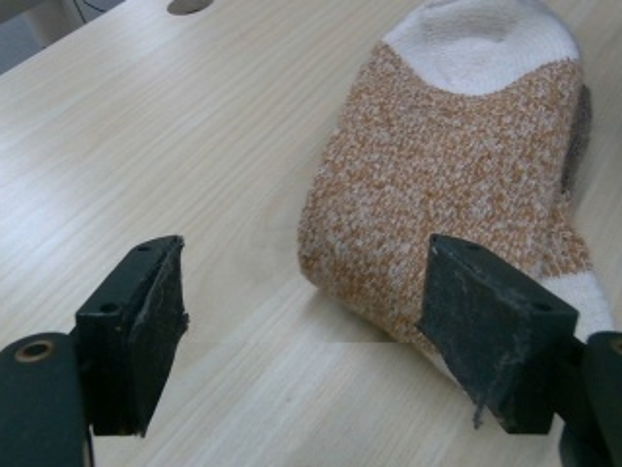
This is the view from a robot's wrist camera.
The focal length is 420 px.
Roughly how far is the sock at pixel x=451, y=166 from the point at x=343, y=55 in the actual scene? Give it in centimeters. Number only.

18.4

Out of the point at x=32, y=80 and the sock at pixel x=451, y=166, which is closer in?

sock at pixel x=451, y=166

The point at x=473, y=74 is how far from the camera? Give it in centimeters. Number only.

20.3

how far the point at x=426, y=179 from the point at x=473, y=74
Give it in centimeters. Number only.

6.6

Which is further off, the point at x=426, y=179 or the point at x=172, y=135?

point at x=172, y=135

If I'm looking through this camera, how far away is the point at x=183, y=170? Give it in centimeters. Number only.

26.1

depth of the point at x=490, y=84
Give it in centimeters. Number only.

19.9

